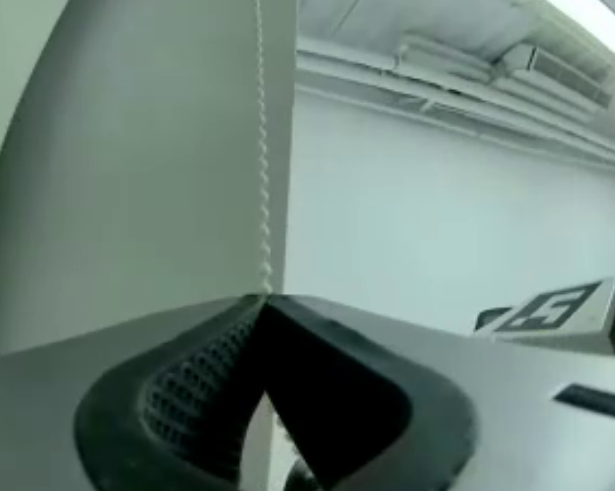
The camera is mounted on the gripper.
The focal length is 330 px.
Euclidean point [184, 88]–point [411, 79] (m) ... 2.16
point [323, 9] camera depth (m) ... 1.74
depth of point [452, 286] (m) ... 2.43
